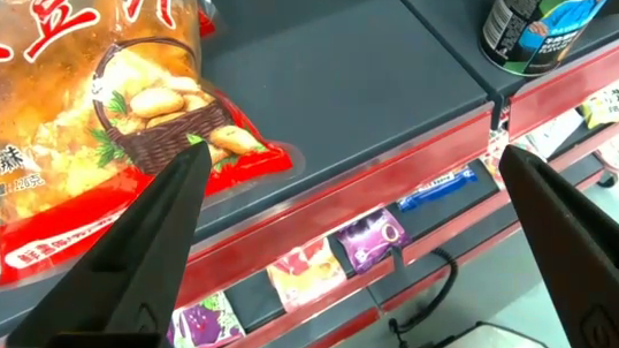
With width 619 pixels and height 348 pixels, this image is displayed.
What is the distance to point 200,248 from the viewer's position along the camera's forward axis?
0.751ft

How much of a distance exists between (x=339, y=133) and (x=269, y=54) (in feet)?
0.30

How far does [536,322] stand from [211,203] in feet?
3.83

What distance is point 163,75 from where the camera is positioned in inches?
8.16

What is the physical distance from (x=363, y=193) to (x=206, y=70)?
0.501ft

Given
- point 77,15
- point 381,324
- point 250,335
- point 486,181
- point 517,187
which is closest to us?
point 517,187

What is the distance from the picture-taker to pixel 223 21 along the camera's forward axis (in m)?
0.32

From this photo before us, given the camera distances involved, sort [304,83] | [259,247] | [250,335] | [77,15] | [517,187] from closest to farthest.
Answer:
[517,187], [77,15], [259,247], [304,83], [250,335]

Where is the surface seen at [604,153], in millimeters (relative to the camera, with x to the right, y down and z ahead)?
(952, -65, 1174)

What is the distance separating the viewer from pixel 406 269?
101.4 centimetres

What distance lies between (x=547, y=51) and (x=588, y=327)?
248 millimetres

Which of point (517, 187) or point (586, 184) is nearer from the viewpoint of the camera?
point (517, 187)

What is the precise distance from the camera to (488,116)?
0.920 feet

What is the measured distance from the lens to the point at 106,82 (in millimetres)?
201

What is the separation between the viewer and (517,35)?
0.27 metres

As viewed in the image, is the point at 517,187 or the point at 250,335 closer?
the point at 517,187

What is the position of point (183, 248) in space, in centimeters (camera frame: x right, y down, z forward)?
(-3.3, 2.0, 10.2)

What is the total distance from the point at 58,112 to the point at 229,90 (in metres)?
0.11

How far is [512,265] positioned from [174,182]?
1.24 meters

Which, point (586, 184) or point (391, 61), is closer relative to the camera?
point (391, 61)

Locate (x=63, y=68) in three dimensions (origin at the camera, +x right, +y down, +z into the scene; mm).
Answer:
(-127, -55, 203)

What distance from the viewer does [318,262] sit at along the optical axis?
61.9 centimetres

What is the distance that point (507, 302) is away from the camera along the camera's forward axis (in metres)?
1.08
